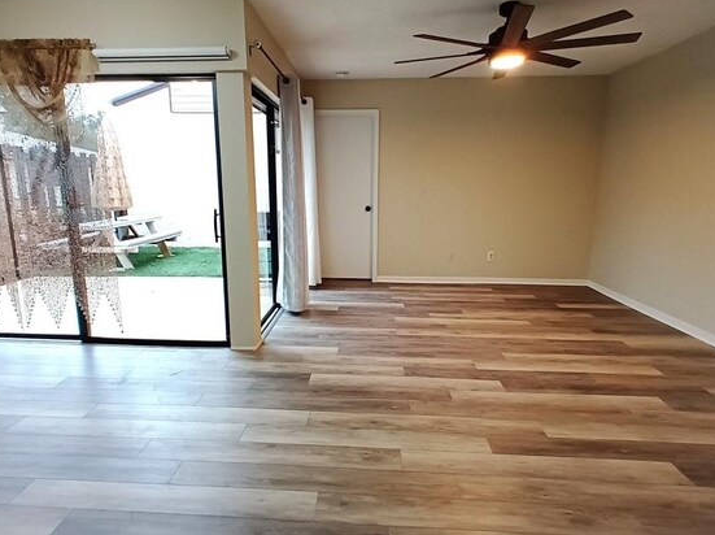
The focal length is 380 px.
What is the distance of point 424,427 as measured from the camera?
2.04m

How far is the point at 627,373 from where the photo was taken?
2.68 m

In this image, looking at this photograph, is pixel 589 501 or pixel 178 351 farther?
pixel 178 351

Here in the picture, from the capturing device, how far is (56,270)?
269 cm

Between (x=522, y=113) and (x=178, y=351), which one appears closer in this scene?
(x=178, y=351)

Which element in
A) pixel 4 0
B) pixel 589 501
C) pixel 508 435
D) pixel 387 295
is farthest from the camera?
pixel 387 295

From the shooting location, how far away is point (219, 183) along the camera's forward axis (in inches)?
107

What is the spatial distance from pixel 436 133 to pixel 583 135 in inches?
69.3

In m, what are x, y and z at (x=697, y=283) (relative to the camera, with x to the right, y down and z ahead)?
(2.93, 0.13, 3.33)

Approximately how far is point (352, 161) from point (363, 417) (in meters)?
3.51

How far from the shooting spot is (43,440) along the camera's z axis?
6.19 feet

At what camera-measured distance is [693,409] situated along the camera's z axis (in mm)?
2257

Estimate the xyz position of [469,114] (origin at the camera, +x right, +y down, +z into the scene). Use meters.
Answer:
(1.37, -1.88, 4.59)

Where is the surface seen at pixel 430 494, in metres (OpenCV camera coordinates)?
(0.30, 0.94, 1.61)

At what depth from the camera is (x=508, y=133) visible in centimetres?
462

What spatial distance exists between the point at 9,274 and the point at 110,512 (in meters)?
2.18

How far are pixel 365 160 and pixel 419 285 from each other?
69.5 inches

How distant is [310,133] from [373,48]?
1.36 meters

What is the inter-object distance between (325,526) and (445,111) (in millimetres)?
4446

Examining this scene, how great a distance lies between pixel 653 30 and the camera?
3148 mm

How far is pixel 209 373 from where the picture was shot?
258 centimetres

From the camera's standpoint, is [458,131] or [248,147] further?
[458,131]

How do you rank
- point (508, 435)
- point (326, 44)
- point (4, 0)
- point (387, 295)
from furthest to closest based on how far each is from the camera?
1. point (387, 295)
2. point (326, 44)
3. point (4, 0)
4. point (508, 435)
